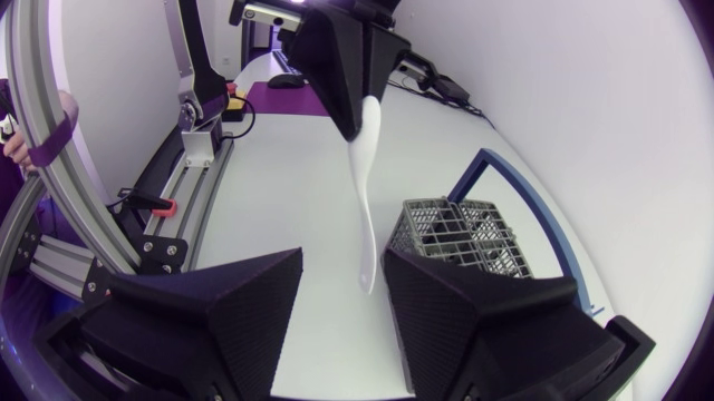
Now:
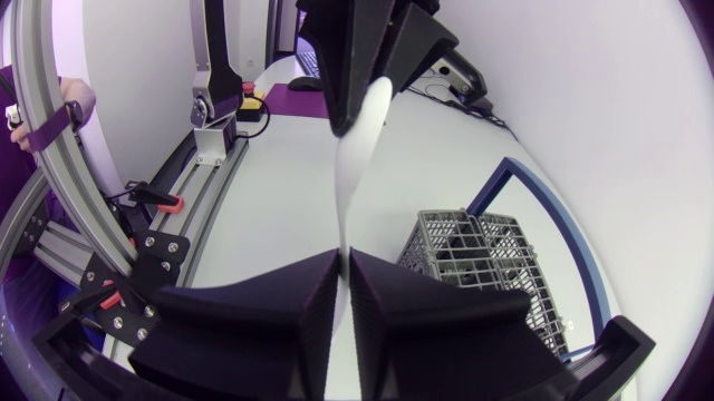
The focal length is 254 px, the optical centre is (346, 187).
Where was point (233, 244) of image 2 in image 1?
[228, 243]
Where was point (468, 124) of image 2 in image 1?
[444, 114]
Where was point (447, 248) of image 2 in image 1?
[432, 233]
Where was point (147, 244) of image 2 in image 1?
[146, 249]
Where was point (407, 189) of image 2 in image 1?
[389, 181]
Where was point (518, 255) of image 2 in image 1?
[498, 237]
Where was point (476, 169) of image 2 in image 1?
[455, 158]
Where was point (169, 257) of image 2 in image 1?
[169, 260]
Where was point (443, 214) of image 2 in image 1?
[426, 202]
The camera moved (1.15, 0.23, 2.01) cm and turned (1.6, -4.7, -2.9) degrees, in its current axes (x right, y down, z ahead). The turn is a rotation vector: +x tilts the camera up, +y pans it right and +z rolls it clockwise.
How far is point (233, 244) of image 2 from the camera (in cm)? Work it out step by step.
Same point in image 1: (228, 243)
Lens distortion: too large to triangulate
Depth ~ 33.1 cm
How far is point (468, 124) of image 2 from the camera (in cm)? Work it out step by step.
Same point in image 1: (444, 114)
Lens distortion: too large to triangulate
Depth ~ 80.5 cm
